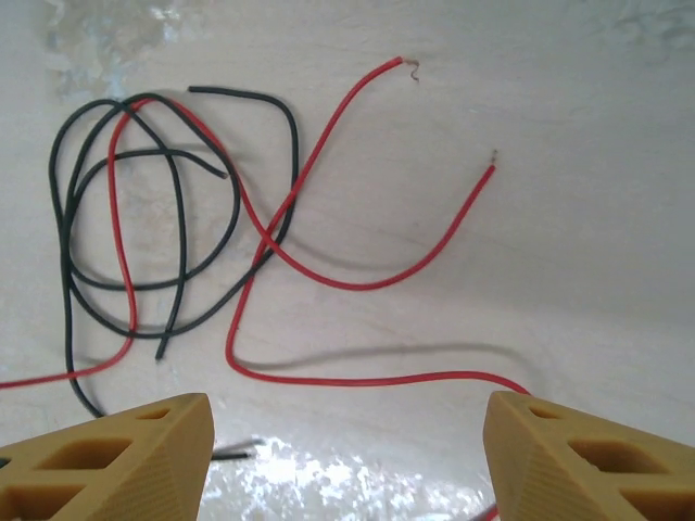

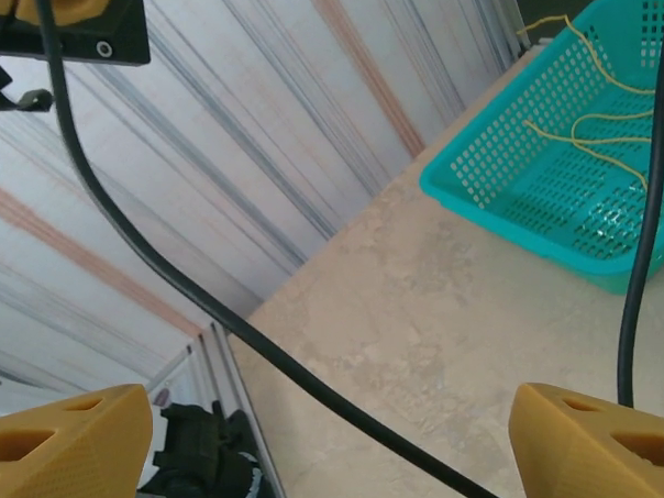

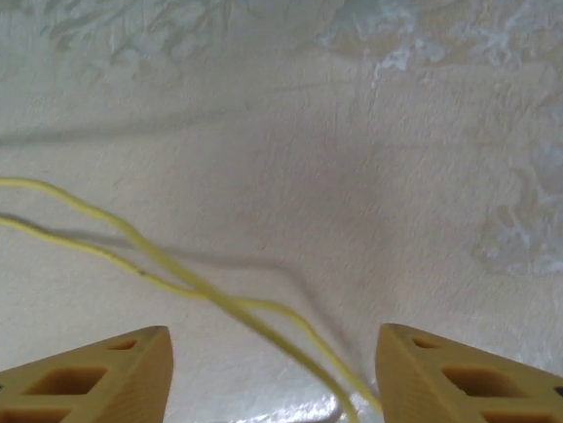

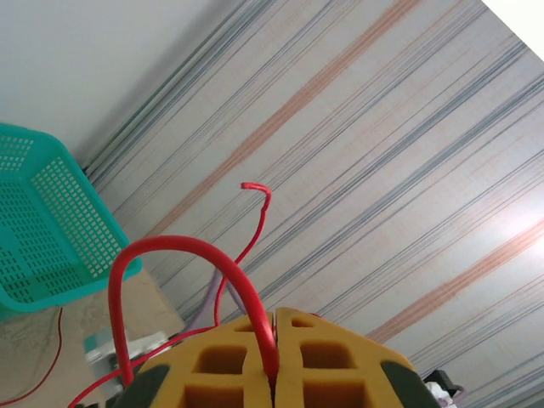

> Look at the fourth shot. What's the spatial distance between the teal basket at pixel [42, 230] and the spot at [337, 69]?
About 69.4 cm.
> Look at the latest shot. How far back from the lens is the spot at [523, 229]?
About 65.4 cm.
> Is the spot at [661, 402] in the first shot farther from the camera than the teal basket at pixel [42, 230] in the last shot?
No.
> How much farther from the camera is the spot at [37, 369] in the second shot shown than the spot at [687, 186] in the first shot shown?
50.4 cm.
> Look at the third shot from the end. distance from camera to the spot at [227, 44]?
About 60.0 cm.
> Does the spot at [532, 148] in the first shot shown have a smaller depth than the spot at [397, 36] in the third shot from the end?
Yes.
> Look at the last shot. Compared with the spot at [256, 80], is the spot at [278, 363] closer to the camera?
Yes.
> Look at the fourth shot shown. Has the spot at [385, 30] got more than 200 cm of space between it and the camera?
No.
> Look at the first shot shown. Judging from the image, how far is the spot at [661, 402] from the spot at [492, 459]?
About 14.2 cm.
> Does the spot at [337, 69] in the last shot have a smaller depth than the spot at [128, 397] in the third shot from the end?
No.
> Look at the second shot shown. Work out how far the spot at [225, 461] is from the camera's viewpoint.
About 47.0 cm.
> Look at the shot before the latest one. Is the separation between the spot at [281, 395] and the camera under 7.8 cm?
No.
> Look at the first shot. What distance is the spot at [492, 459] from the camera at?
About 9.0 cm.
